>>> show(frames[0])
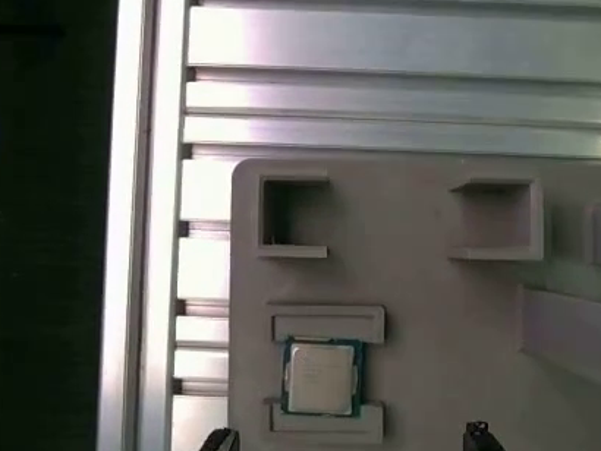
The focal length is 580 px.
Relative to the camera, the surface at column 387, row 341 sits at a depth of 0.29 metres.
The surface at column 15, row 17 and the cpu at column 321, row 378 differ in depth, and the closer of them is the cpu at column 321, row 378.
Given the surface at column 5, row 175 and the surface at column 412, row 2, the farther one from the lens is the surface at column 5, row 175.
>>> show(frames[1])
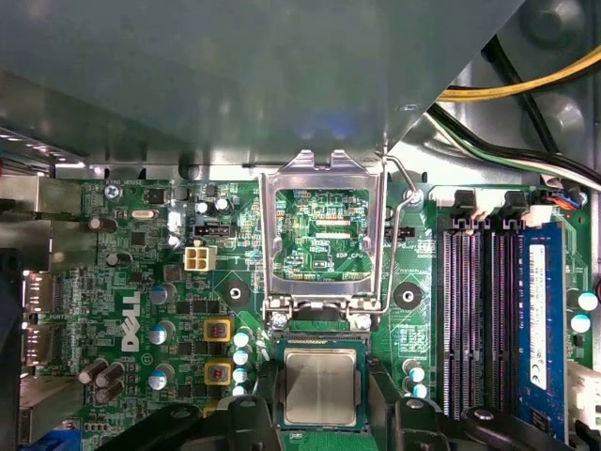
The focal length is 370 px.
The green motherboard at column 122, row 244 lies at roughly 0.17 metres from the camera.
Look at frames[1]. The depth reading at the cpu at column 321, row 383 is 0.15 metres.
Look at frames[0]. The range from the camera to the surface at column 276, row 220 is 0.28 metres.
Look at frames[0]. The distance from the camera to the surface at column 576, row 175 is 0.29 metres.
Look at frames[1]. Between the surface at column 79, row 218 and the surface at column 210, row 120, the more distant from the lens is the surface at column 79, row 218.
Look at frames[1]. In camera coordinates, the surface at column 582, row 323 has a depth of 0.15 metres.
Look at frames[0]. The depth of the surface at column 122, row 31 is 0.30 metres.
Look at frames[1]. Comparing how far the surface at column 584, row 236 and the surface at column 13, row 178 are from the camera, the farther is the surface at column 584, row 236.
